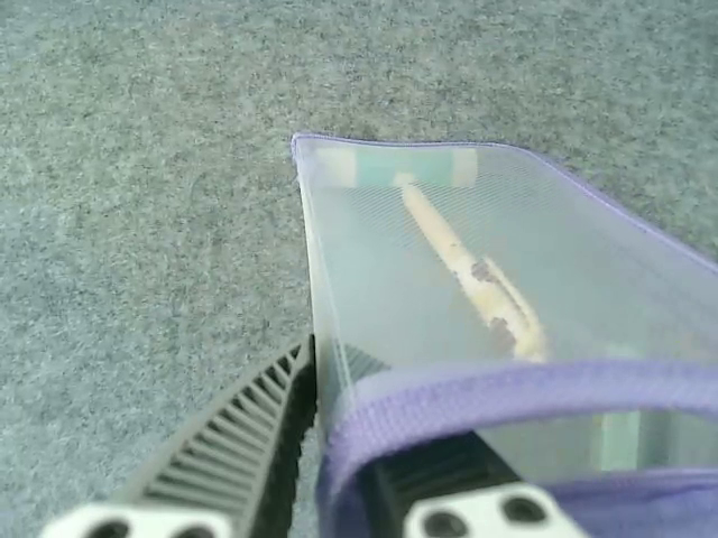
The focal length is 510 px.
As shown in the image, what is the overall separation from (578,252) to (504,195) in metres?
0.045

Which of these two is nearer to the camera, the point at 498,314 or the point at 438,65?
the point at 498,314

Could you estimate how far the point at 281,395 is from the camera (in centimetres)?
10.4

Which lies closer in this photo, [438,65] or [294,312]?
[294,312]

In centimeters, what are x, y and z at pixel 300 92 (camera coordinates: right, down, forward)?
(-3.3, -10.2, 29.3)

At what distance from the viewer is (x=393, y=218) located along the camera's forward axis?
0.819 feet

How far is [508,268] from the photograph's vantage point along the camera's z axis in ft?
0.771

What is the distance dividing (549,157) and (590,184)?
2.7cm

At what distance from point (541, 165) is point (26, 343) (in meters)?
0.290

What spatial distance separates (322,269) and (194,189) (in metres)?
0.097

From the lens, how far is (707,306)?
9.60 inches

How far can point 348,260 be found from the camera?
236 mm

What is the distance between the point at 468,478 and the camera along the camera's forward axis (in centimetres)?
8.0

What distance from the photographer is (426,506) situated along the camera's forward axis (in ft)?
0.233

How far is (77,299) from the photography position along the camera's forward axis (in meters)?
0.267

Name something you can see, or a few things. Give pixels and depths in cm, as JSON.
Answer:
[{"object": "cream pen", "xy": [471, 269], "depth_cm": 23.6}, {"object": "white-and-mint block", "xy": [395, 168], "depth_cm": 26.8}]

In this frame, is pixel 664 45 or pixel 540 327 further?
pixel 664 45

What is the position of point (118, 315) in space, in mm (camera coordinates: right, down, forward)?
(-124, 24, 265)
